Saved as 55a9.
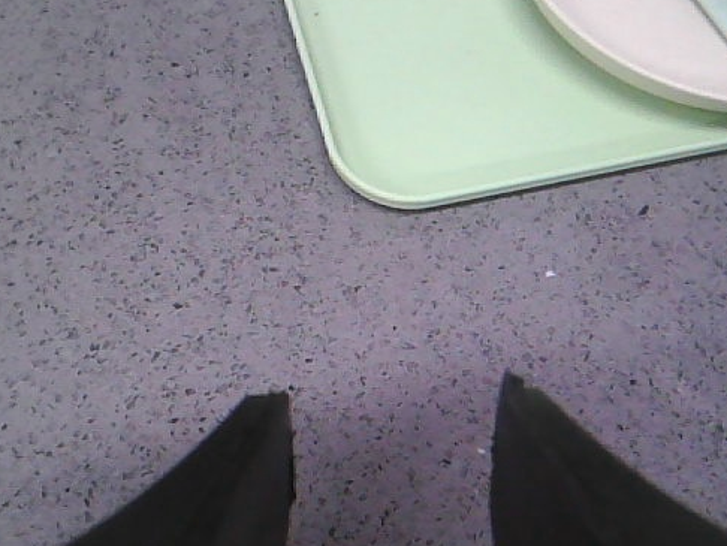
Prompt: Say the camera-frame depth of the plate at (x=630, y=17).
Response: about 13.6 inches

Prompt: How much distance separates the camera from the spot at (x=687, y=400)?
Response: about 10.5 inches

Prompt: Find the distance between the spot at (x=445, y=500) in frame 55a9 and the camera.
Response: about 9.8 inches

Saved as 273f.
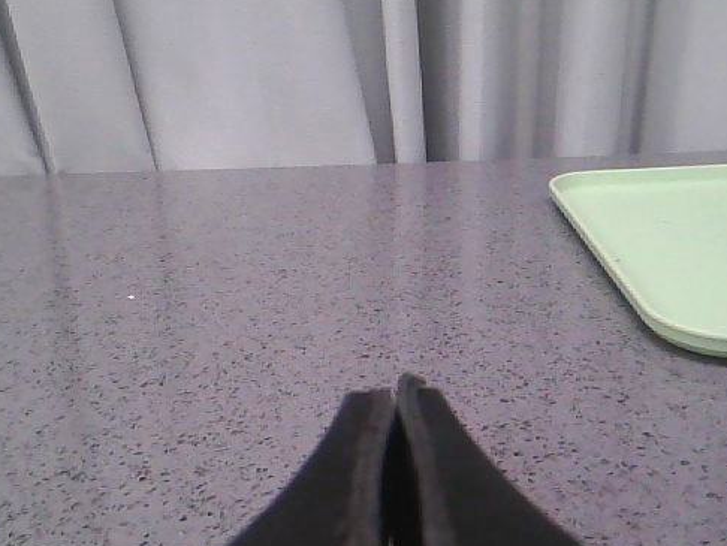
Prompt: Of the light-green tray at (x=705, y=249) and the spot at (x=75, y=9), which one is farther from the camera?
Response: the spot at (x=75, y=9)

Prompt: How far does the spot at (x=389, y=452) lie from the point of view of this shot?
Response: about 4.1 inches

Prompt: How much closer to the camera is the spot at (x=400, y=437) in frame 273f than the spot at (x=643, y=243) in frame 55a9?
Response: 7.5 inches

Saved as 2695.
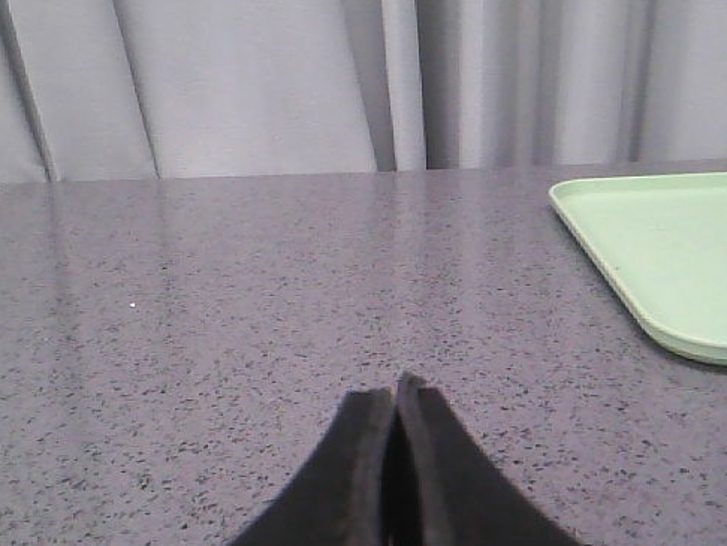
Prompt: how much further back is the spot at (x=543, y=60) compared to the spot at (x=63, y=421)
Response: about 13.1 inches

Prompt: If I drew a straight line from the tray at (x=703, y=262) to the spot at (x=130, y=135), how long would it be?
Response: about 18.4 inches

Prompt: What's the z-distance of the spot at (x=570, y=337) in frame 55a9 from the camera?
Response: about 10.9 inches

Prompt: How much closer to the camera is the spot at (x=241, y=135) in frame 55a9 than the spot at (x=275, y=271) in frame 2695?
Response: 4.9 inches

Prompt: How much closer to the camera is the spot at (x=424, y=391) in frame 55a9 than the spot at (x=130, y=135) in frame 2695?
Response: 14.7 inches

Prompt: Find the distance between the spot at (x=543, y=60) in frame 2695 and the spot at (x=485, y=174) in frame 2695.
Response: about 4.5 inches

